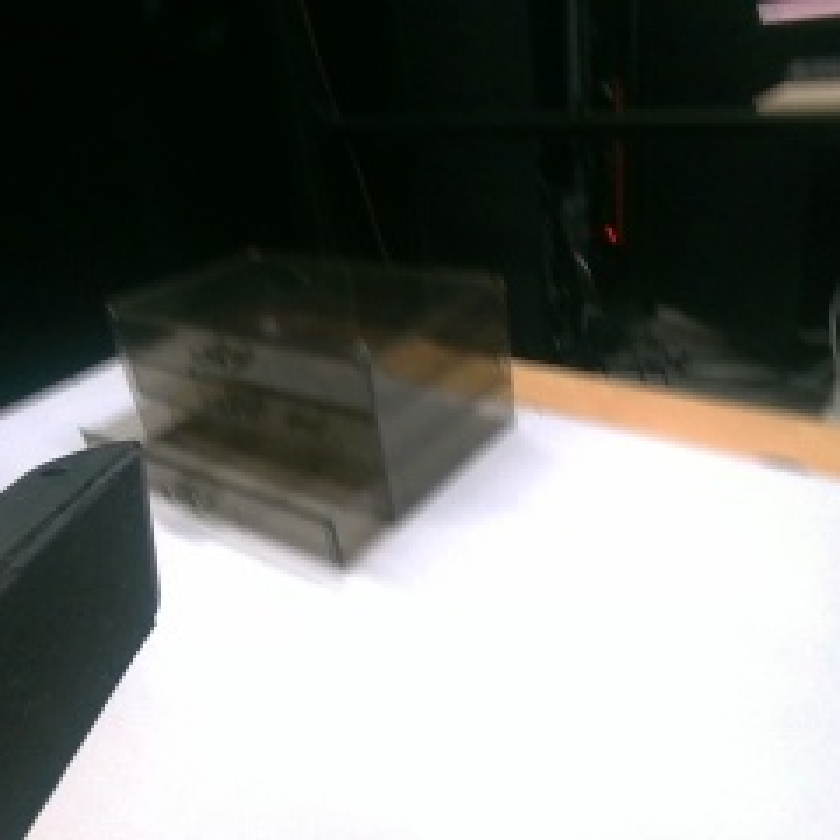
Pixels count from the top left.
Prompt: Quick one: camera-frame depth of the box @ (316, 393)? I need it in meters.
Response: 0.419 meters

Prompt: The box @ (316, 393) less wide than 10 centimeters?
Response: no

